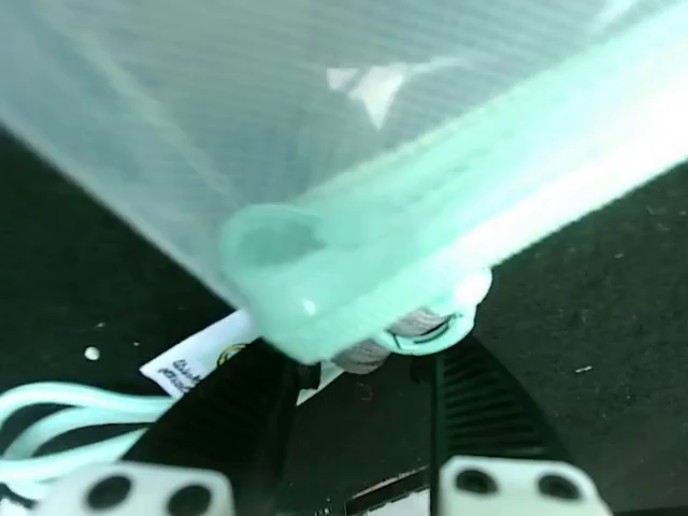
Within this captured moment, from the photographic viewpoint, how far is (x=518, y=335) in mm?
136

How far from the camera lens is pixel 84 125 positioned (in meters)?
0.075

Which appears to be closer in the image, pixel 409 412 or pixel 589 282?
pixel 589 282

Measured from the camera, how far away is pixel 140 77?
70mm

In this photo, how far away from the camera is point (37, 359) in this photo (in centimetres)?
11.6

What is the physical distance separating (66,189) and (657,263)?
130 mm

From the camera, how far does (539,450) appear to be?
0.083 meters

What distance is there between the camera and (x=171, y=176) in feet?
0.275

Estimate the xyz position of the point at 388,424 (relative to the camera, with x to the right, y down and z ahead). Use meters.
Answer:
(0.011, 0.058, 0.169)

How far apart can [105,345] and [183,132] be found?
64 millimetres

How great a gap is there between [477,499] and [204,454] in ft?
0.147

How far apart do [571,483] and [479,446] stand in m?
0.015

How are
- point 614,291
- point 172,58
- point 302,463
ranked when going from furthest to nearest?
point 302,463, point 614,291, point 172,58

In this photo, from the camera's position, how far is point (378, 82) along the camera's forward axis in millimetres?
75

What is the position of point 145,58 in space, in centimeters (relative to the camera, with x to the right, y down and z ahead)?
(-3.0, -2.8, 6.8)

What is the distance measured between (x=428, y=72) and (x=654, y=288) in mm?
93

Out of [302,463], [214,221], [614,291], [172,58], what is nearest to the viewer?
[172,58]

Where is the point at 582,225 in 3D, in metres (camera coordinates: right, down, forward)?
(0.049, -0.007, 0.106)

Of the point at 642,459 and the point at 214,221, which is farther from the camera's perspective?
the point at 642,459

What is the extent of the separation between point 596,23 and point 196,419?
0.306 ft

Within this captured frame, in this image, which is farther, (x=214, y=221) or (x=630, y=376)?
(x=630, y=376)

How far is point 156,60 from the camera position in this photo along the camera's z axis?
6.9 cm

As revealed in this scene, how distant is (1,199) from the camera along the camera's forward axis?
0.269 feet
